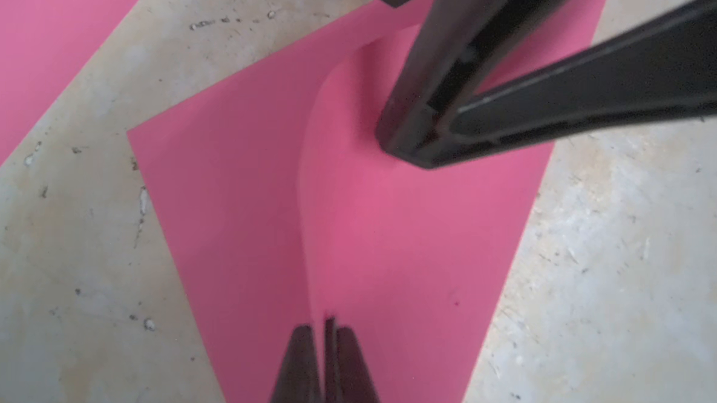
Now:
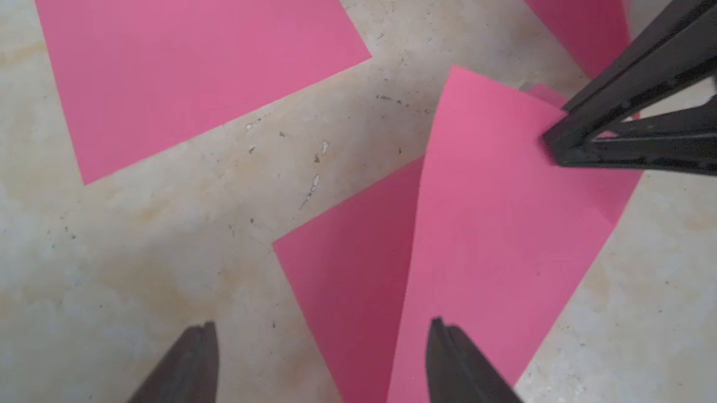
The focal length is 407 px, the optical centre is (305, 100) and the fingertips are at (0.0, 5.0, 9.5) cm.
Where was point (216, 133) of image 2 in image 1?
out of view
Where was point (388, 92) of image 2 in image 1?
[206, 11]
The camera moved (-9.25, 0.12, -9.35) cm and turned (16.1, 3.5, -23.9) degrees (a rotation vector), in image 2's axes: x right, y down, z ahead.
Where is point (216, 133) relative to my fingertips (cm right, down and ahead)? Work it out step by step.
Match in image 1: out of view, so can't triangulate
Estimated depth ≈ 23.7 cm
Right of the camera = (x - centre x) * depth / focal length = (216 - 305) * 23.7 / 407 = -5.2 cm
Down from the camera = (y - centre y) * depth / focal length = (133 - 100) * 23.7 / 407 = 1.9 cm
Offset = (right, down, depth) - fingertips = (-5.2, 1.9, 23.7) - (0.0, 5.0, 9.5) = (-5.2, -3.1, 14.2) cm
Would closing now pinch that exact spot? no
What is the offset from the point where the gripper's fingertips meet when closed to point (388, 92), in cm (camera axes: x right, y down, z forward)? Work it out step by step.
Match in image 1: (206, 11)
Lens distortion: small
Corrected for the turn = (206, 11) rotated by (-16.1, -3.5, 23.9) degrees = (204, 86)
Parallax in x = 204 - 388 = -184 px
Pixels from centre = 204 - 305 = -101 px
Depth = (focal length * move right - pixels from centre * move ahead) / parallax = (407 * (-9.25) - (-101) * (-9.35)) / (-184) = (-3764.75 - 944.35) / (-184) = -4709.1 / (-184) = 25.6 cm
Right of the camera = (x - centre x) * depth / focal length = (388 - 305) * 25.6 / 407 = 5.2 cm
Down from the camera = (y - centre y) * depth / focal length = (92 - 100) * 25.6 / 407 = -0.5 cm
Offset = (right, down, depth) - fingertips = (5.2, -0.5, 25.6) - (0.0, 5.0, 9.5) = (5.2, -5.5, 16.1) cm
Would closing now pinch that exact spot? no
